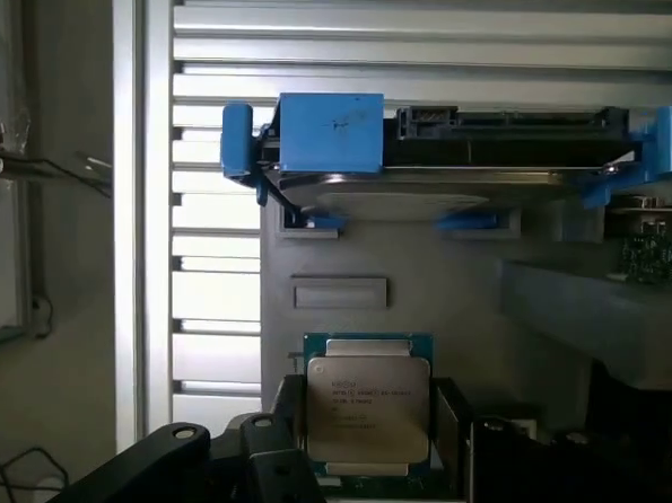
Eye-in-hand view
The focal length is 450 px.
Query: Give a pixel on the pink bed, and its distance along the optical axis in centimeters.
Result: There isn't a pink bed in this view.
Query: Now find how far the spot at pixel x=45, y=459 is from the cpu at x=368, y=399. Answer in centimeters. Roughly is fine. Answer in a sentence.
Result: The straight-line distance between the cpu at x=368, y=399 and the spot at pixel x=45, y=459 is 136 cm.
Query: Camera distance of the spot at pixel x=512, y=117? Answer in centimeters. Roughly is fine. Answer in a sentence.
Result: The camera depth at the spot at pixel x=512, y=117 is 12 cm.
